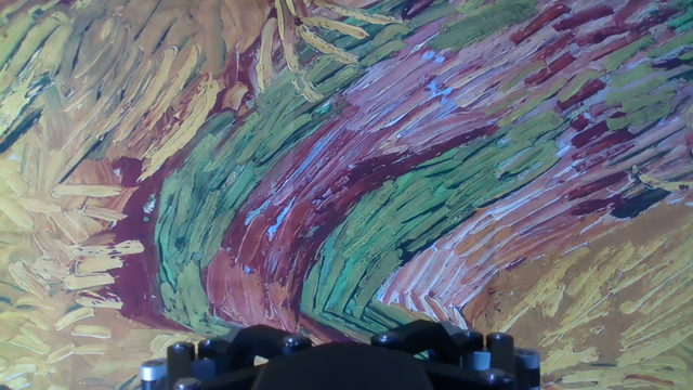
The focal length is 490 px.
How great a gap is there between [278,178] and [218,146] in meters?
0.058

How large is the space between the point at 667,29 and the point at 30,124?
0.556 meters

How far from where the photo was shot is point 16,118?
41.6 centimetres

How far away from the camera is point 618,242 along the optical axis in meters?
0.429

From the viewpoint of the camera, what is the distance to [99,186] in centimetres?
41.8

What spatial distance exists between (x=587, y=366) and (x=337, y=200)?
26.2 centimetres

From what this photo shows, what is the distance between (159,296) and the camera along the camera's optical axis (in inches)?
16.48

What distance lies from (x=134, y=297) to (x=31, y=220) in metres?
0.109

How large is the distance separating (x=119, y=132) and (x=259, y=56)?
13.5 centimetres

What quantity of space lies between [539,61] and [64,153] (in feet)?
1.361

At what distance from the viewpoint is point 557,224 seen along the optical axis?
0.428 metres

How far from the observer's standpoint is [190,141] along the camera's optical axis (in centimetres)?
41.9

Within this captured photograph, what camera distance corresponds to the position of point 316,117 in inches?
16.63

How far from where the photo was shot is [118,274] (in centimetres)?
41.8

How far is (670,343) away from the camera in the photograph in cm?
43.2

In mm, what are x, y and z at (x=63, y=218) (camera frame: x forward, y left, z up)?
(417, 243, -24)

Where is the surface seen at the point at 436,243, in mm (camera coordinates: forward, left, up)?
(425, -76, -46)

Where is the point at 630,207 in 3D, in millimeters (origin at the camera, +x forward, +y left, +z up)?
(429, -245, -15)
